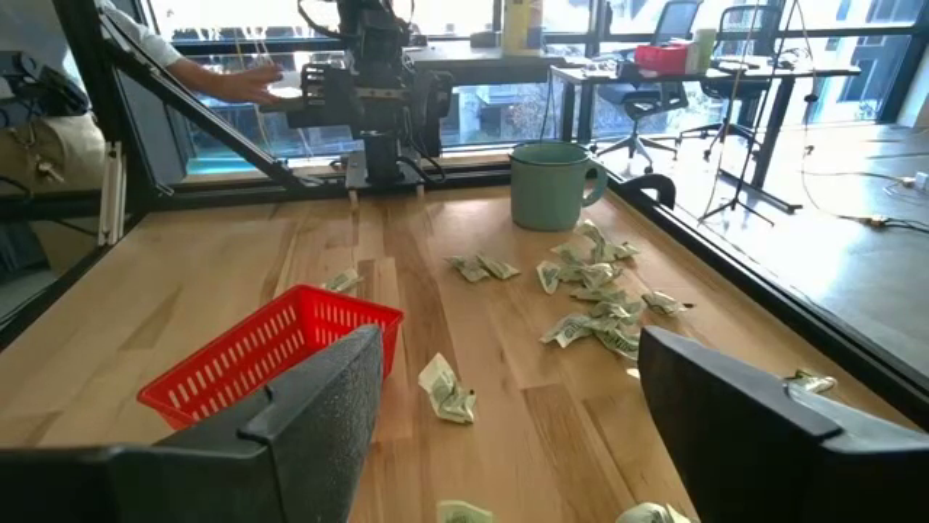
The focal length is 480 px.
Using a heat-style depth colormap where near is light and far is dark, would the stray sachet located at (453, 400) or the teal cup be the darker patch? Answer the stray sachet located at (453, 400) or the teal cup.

the teal cup

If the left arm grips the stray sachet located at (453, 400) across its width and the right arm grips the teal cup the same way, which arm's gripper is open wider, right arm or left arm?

right arm

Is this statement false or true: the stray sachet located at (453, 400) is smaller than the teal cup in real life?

true

